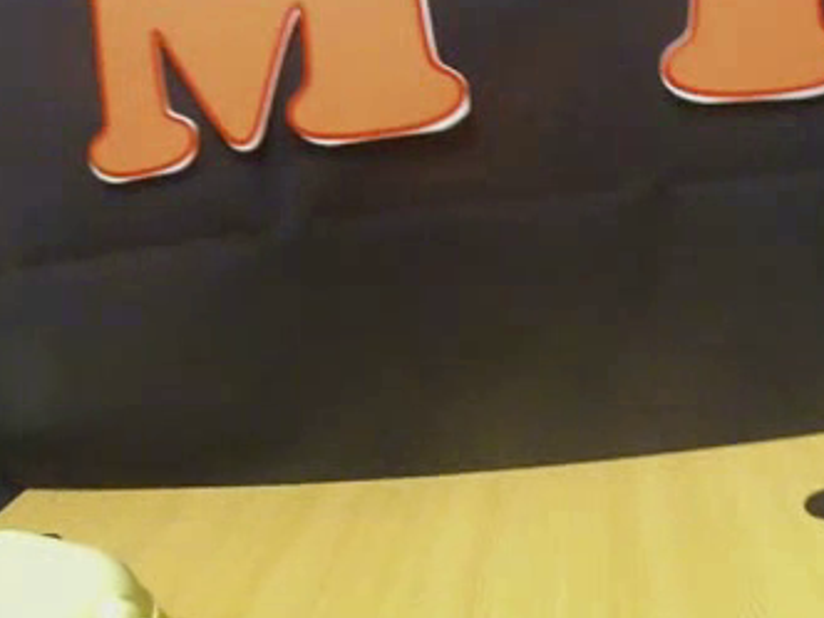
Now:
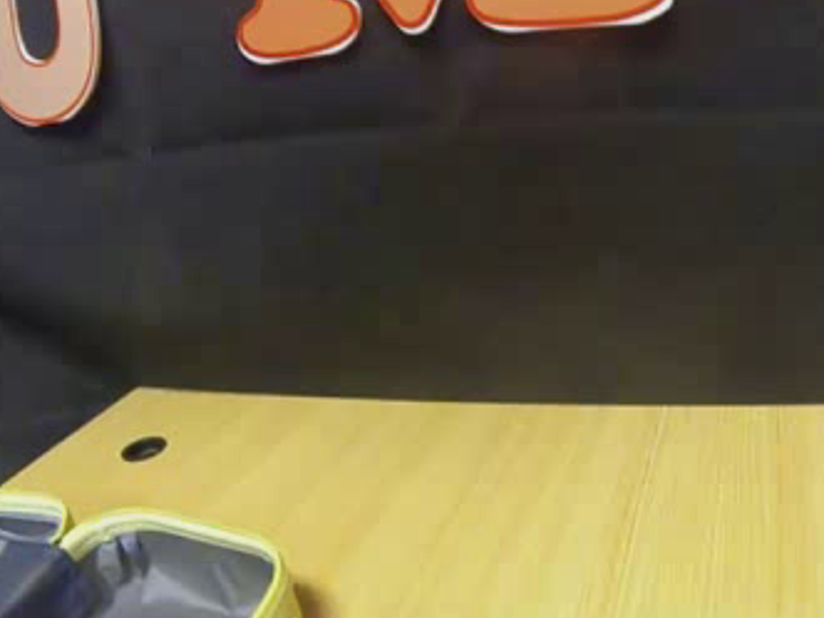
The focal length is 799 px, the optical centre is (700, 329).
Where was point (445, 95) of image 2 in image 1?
[277, 203]
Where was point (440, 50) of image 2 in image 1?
[269, 163]
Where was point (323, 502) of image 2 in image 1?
[208, 582]
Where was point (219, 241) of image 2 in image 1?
[87, 346]
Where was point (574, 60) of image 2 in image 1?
[389, 161]
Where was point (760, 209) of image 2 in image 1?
[564, 285]
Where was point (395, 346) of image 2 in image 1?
[255, 434]
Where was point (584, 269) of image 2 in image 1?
[414, 351]
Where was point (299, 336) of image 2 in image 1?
[167, 430]
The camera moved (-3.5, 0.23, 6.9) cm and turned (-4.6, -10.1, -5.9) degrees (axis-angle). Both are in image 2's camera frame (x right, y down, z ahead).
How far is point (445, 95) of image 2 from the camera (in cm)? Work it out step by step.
In image 1: (277, 203)
Lens distortion: too large to triangulate
Estimated depth ≈ 56.6 cm
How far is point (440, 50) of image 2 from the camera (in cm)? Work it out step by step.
In image 1: (269, 163)
Lens distortion: too large to triangulate
Estimated depth ≈ 54.6 cm
